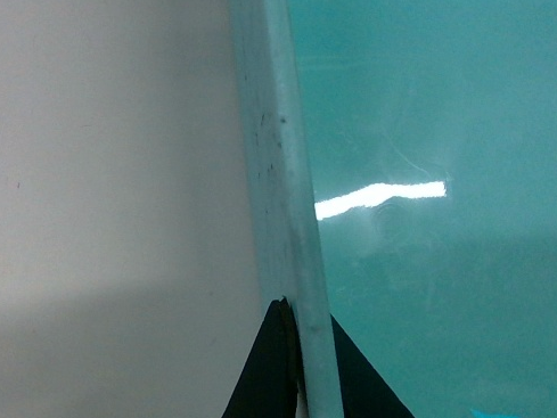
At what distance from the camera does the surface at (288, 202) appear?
7.4 centimetres
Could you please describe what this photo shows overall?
This is a close-up view with a plain greyish surface on the left and a shiny teal surface on the right, separated by a pale blue-green edge with small dark marks. A bright white reflection shows on the teal side. Dark, pointed shapes that are probably the gripper's fingers reach in from the bottom.
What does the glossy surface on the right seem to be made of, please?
It seems to be made of smooth plastic, though glass or a painted finish is also possible.
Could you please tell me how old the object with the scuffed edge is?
I can't tell from the photo.
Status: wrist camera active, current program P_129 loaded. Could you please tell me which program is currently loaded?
The program currently loaded is P_129.
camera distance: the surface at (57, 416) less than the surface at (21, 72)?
yep
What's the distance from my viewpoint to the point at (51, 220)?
15.0 centimetres
